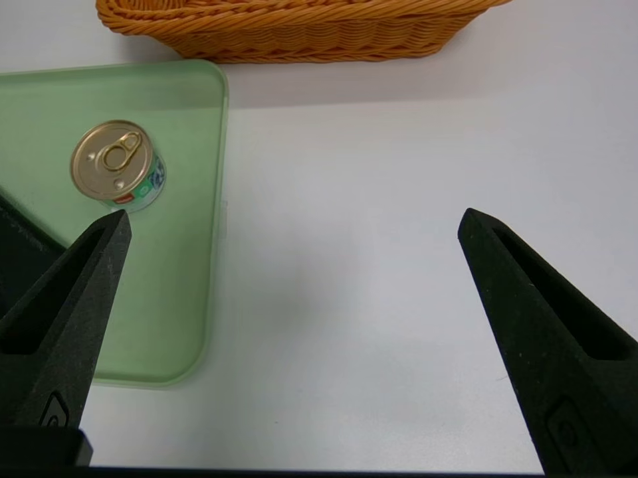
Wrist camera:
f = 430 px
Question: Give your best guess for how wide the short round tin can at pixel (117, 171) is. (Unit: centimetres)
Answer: 7.2 cm

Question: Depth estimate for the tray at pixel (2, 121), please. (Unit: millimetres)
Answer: 397 mm

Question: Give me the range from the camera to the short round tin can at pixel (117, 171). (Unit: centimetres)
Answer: 32.1 cm

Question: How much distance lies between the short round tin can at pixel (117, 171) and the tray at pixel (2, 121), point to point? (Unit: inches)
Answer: 6.4 in

